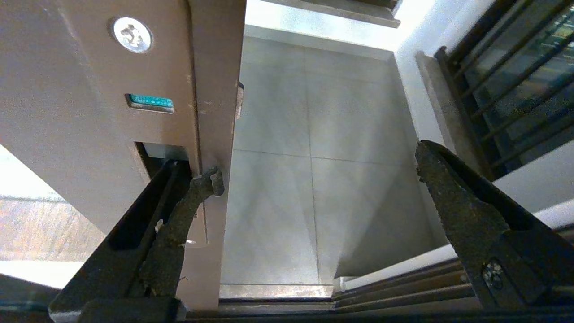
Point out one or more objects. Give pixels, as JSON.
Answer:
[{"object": "handle plate", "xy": [103, 81]}, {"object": "balcony floor", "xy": [314, 157]}, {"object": "black-barred railing", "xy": [506, 81]}]

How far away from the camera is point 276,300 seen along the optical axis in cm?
108.4
